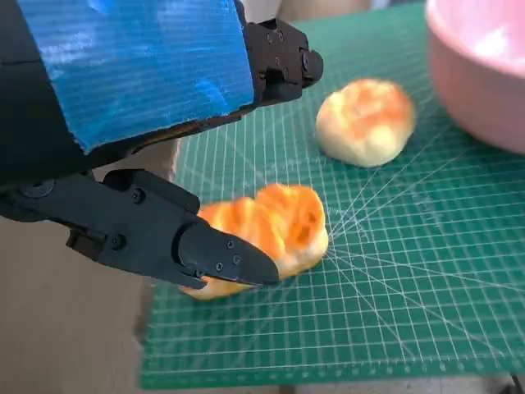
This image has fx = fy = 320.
| camera range to the round bread roll at 365,122 | 249 mm. |
| gripper opening for the round bread roll at 365,122 | 75 mm. |
